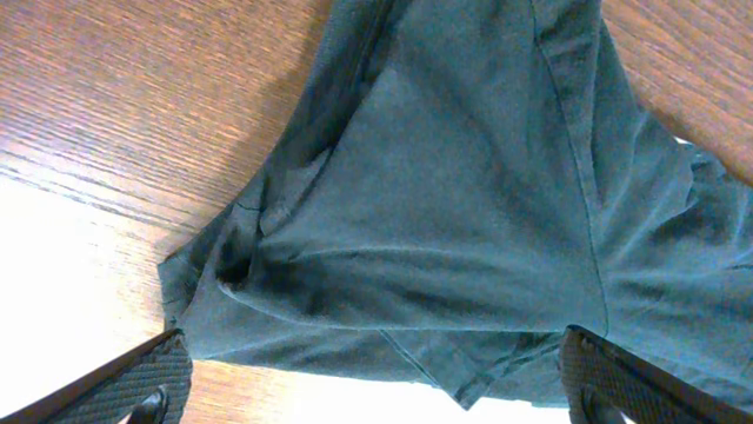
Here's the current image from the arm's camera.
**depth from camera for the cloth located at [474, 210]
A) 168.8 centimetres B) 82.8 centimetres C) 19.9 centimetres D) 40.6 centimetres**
C

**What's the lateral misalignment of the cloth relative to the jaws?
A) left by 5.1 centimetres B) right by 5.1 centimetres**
B

